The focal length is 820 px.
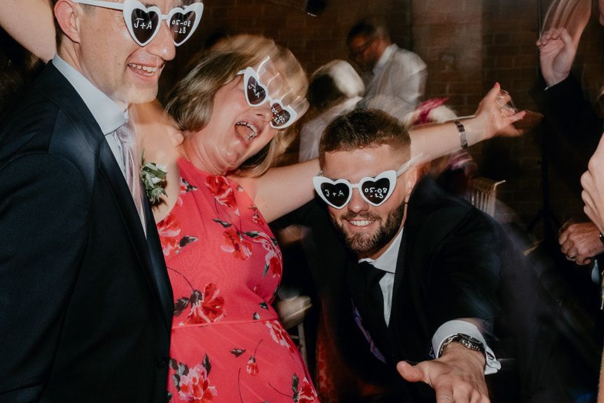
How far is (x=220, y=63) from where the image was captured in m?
2.66

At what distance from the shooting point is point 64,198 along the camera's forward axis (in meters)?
1.47

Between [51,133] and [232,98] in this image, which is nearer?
[51,133]

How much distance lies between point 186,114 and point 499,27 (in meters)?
5.13

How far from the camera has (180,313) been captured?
2157 millimetres

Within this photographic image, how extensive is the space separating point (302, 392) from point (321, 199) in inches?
29.6

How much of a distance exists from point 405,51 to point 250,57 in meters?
3.84

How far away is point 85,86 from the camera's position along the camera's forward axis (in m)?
1.75

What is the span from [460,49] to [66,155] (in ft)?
19.0

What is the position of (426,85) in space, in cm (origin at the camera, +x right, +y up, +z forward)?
(104, 96, 681)

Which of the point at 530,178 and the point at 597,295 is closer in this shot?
the point at 597,295

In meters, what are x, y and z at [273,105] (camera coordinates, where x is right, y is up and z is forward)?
(-0.09, 0.32, 2.68)

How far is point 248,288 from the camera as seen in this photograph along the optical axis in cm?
229

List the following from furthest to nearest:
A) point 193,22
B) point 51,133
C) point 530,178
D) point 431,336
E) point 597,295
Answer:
point 530,178
point 597,295
point 431,336
point 193,22
point 51,133

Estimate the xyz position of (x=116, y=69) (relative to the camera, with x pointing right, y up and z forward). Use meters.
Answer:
(-0.41, 0.29, 1.78)

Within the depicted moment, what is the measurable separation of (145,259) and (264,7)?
5.93m

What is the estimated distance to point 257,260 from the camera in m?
2.32

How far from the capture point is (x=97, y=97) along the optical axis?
5.73ft

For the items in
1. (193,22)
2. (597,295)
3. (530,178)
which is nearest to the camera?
(193,22)

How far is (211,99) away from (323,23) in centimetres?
488

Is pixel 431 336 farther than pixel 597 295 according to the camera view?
No

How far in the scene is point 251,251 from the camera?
2.31 meters

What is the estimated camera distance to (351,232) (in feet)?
8.47
